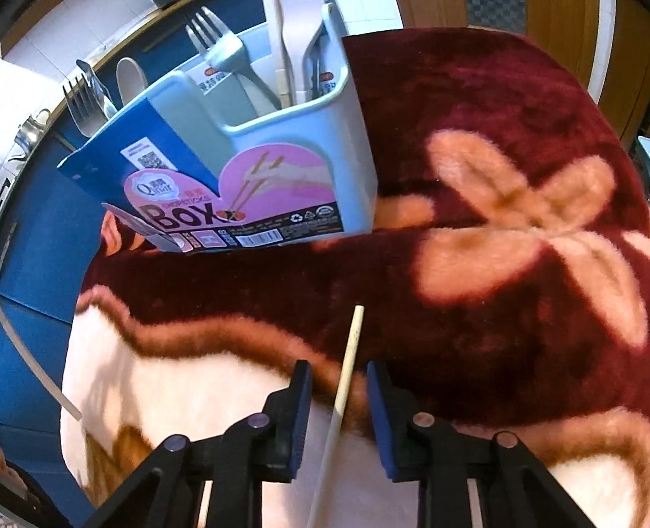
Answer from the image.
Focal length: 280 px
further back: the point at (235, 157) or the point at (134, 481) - the point at (235, 157)
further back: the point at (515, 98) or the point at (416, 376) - the point at (515, 98)
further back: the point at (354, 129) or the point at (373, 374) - the point at (354, 129)
